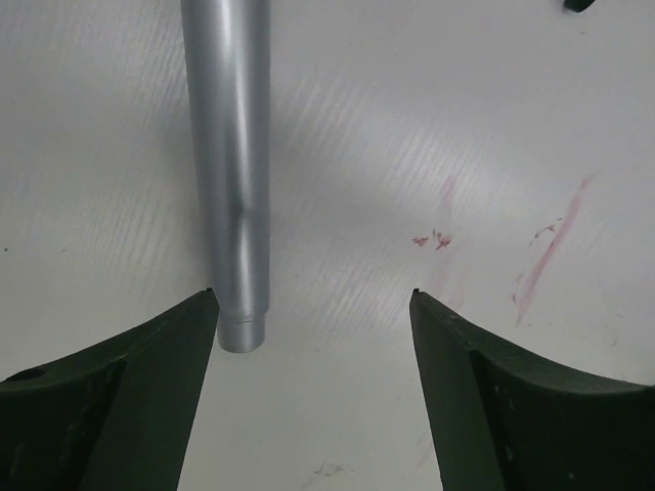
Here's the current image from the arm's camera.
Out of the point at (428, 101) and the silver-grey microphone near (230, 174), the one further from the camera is the point at (428, 101).
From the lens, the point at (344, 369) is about 25.7cm away.
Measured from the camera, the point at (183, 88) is 18.3cm away.
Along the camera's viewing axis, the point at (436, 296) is 25.6cm out.
